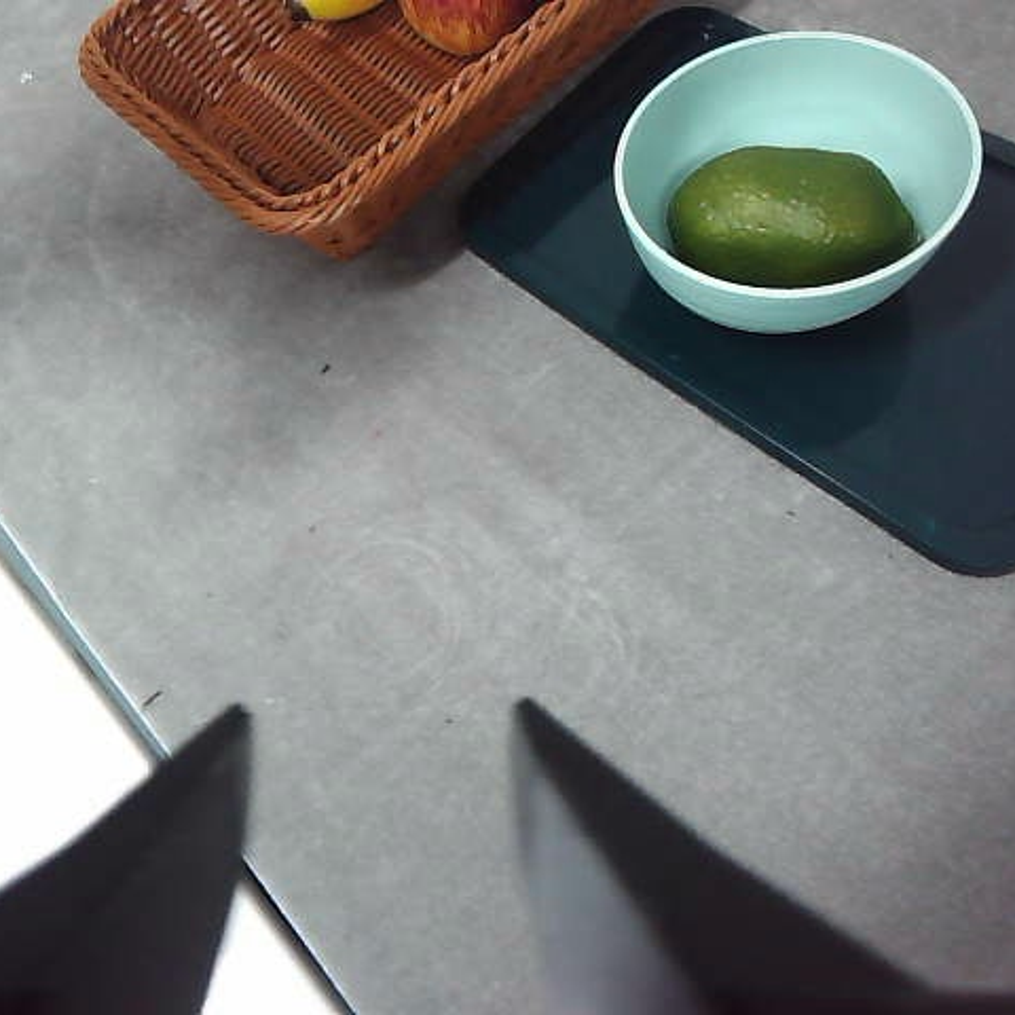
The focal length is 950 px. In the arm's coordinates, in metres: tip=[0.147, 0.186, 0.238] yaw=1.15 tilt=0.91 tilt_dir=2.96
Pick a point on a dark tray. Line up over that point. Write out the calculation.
Dark tray: pixel (952, 402)
Where the gripper would land: (566, 915)
Error right in the picture ~ 0.150 m
Error up in the picture ~ 0.166 m
Picture right, in the arm's axes = (cos(yaw), sin(yaw)) = (cos(1.15), sin(1.15)) = (0.408, 0.913)
Picture up, in the arm's axes = (-sin(yaw), cos(yaw)) = (-0.913, 0.408)
Move = error right * picture right + error up * picture up = 0.150 * (0.408, 0.913) + 0.166 * (-0.913, 0.408) = (-0.090, 0.205) m
Target = tip + move = (0.147, 0.186) + (-0.090, 0.205) = (0.057, 0.391) m
Distance to move = sqrt((-0.090)**2 + 0.205**2) = 0.224 m
Lined up before moving (within 0.02 m)? 0.224 >= 0.02, so no
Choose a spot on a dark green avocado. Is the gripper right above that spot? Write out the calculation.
Dark green avocado: pixel (789, 214)
Where the gripper would land: (566, 915)
Error right in the picture ~ 0.101 m
Error up in the picture ~ 0.219 m
Picture right, in the arm's axes = (cos(yaw), sin(yaw)) = (cos(1.15), sin(1.15)) = (0.408, 0.913)
Picture up, in the arm's axes = (-sin(yaw), cos(yaw)) = (-0.913, 0.408)
Move = error right * picture right + error up * picture up = 0.101 * (0.408, 0.913) + 0.219 * (-0.913, 0.408) = (-0.159, 0.182) m
Target = tip + move = (0.147, 0.186) + (-0.159, 0.182) = (-0.012, 0.368) m
Distance to move = sqrt((-0.159)**2 + 0.182**2) = 0.242 m
Lined up (within 0.02 m)? 0.242 >= 0.02, so no
